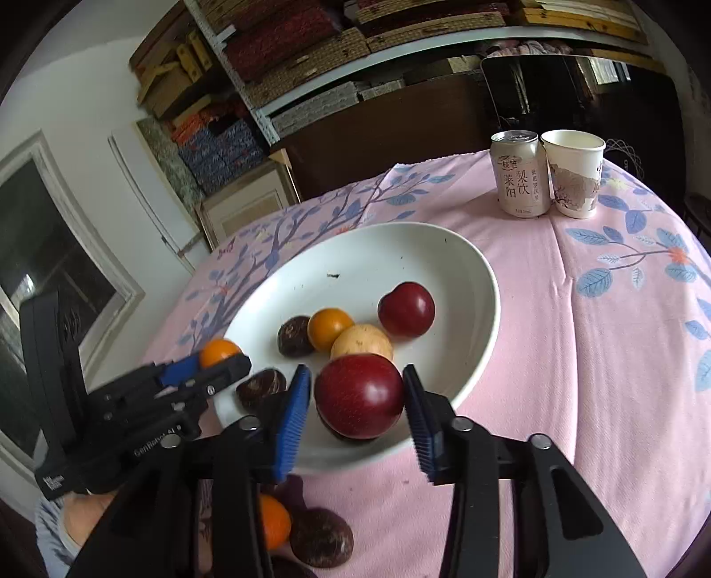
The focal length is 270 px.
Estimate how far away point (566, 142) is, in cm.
19.2
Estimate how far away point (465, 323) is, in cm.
18.4
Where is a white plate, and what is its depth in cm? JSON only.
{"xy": [371, 259], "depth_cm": 29.6}
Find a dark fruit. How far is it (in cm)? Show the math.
Pixel: (292, 338)
Endpoints: (291, 318), (297, 357)
Size in pixels = sqrt((297 - 291)^2 + (357 - 318)^2) = 39 px
True size ≈ 3.5 cm
Distance = focal length * true size / size in pixels = 270 * 3.5 / 39 = 24.2 cm
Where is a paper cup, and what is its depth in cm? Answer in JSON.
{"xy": [581, 197], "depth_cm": 19.3}
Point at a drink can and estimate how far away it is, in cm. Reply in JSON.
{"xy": [517, 153], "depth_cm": 20.7}
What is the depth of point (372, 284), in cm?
27.5
